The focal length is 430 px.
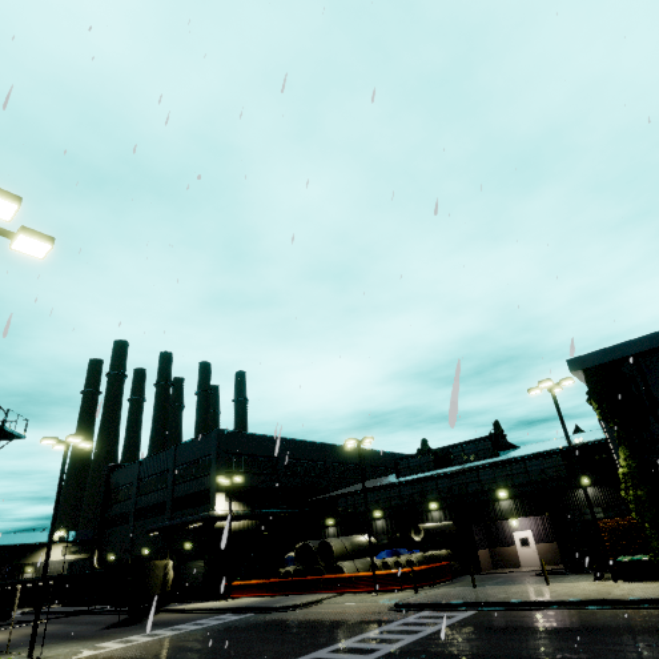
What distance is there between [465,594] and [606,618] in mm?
8771

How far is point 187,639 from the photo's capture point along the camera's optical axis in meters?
20.6

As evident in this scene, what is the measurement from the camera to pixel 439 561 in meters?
31.5

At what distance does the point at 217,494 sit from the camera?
4068 cm

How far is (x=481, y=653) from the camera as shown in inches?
472

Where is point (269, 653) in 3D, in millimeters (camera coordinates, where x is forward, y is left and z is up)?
(15532, 2171, -12038)

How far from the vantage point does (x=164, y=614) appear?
32886 millimetres

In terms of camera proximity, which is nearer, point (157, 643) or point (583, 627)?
point (583, 627)

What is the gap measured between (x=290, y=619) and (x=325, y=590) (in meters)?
8.49

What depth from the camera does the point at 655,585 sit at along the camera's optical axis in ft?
56.4

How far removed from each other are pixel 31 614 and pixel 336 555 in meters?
41.9

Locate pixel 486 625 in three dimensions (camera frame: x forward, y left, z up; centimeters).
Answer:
(1534, -590, -1114)

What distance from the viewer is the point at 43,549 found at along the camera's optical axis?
223ft

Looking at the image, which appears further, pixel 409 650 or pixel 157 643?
pixel 157 643

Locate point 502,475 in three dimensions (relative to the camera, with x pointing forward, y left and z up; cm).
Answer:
(3263, -1372, -1176)

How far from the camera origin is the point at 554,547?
99.7 ft

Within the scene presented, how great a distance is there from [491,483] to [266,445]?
2461 centimetres

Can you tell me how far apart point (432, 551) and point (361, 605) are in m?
11.4

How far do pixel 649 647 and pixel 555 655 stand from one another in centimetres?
234

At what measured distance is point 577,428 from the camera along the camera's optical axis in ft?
220

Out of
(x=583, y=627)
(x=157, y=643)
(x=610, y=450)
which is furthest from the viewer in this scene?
(x=610, y=450)

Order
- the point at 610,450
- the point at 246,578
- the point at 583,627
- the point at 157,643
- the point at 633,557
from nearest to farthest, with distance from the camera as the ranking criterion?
the point at 583,627 → the point at 633,557 → the point at 157,643 → the point at 610,450 → the point at 246,578

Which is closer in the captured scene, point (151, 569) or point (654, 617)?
point (654, 617)
